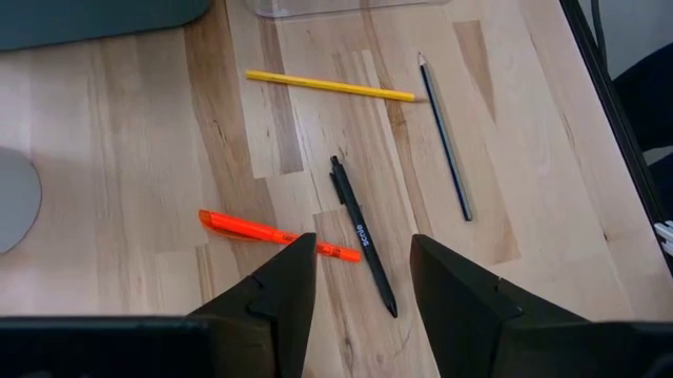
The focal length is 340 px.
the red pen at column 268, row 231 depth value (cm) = 28.5
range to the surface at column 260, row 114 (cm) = 31.3
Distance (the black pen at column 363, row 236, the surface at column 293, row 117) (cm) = 12.7
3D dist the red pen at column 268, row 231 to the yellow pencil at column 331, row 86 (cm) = 14.7
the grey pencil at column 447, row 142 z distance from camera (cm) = 32.4
